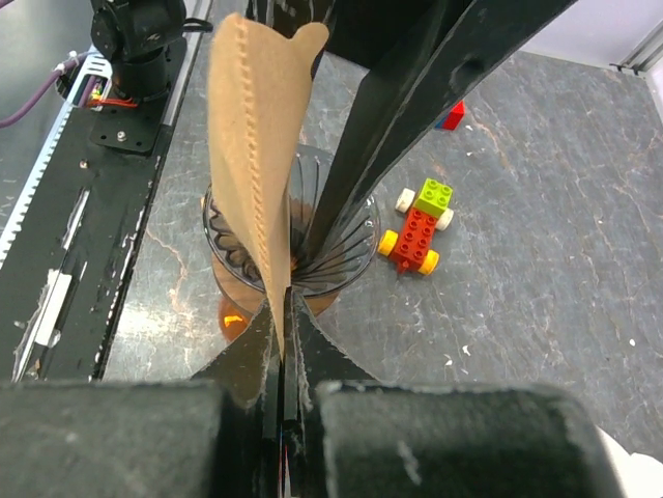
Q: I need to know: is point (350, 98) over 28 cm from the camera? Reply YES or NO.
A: YES
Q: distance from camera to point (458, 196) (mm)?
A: 573 mm
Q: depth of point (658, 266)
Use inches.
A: 23.4 in
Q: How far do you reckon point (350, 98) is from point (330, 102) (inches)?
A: 1.2 in
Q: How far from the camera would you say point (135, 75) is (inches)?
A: 18.9 in
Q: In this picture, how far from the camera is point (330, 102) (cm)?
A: 59.7 cm
